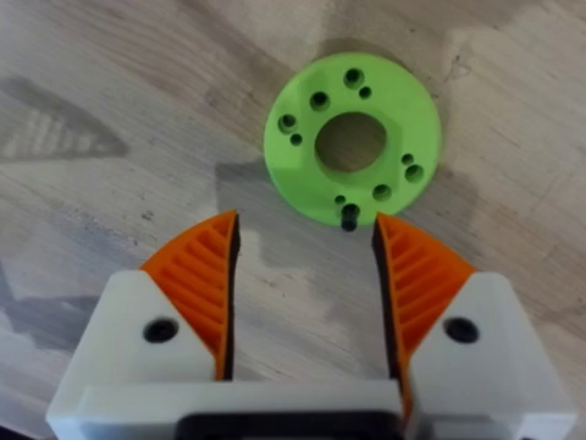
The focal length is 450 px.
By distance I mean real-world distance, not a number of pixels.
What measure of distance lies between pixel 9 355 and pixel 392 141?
305 millimetres

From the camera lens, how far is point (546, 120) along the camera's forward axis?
23.0cm

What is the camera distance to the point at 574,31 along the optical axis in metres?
0.211

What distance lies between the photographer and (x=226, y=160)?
24.7 centimetres

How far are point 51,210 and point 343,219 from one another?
0.172m

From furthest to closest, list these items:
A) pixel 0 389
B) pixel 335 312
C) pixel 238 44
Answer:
pixel 0 389
pixel 335 312
pixel 238 44

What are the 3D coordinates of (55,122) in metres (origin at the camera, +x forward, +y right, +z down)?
(0.241, -0.127, -0.052)

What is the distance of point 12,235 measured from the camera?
27.6cm

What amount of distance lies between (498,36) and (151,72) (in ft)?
0.565

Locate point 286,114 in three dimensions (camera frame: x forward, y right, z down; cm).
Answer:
(21.6, -0.3, -5.1)

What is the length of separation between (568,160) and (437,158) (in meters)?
0.079

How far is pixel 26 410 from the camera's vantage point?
1.146ft

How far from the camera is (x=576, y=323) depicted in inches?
11.33

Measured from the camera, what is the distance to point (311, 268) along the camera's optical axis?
278 millimetres

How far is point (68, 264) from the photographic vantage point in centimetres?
28.4

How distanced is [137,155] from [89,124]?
0.029 meters

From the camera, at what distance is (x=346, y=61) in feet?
0.662

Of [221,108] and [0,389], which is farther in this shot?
[0,389]

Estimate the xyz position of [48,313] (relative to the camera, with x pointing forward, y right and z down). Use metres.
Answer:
(0.303, -0.164, 0.063)

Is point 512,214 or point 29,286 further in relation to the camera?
point 29,286

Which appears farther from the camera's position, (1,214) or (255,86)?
(1,214)

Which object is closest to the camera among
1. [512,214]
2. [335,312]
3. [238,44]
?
[238,44]

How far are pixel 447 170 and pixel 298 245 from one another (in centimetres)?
9.6
